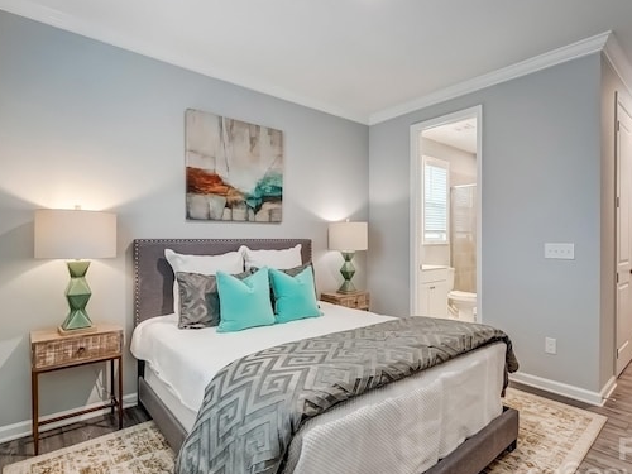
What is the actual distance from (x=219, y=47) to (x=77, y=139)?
1.21 m

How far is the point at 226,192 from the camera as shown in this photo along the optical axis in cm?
330

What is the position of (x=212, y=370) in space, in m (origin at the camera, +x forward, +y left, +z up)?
(1.71, 0.46, -0.61)

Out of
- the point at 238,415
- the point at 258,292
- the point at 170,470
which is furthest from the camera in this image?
the point at 258,292

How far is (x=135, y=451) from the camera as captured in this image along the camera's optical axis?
7.07ft

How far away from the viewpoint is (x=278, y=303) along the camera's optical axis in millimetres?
2639

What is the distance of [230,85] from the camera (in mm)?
3348

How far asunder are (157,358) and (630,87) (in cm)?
446

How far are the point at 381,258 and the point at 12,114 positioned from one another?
339 centimetres

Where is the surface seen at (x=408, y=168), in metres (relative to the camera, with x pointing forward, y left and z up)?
(4.01, -1.03, 0.75)

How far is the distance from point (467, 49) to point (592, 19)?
0.81m

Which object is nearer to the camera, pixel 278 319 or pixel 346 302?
pixel 278 319

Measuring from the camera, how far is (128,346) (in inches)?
110

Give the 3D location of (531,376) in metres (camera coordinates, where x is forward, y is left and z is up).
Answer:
(2.93, -1.81, -1.17)

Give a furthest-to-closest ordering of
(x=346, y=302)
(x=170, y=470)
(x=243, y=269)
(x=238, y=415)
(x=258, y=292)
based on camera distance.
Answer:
(x=346, y=302)
(x=243, y=269)
(x=258, y=292)
(x=170, y=470)
(x=238, y=415)

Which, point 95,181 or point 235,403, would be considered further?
point 95,181

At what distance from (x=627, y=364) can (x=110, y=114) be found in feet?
16.3

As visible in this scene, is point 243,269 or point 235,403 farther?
point 243,269

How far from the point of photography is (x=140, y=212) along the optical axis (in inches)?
114

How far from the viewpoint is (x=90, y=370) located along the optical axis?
8.73 feet

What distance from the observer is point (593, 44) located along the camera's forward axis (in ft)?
8.34

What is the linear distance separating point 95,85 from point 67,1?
1.59 feet

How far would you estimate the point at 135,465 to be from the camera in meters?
2.01
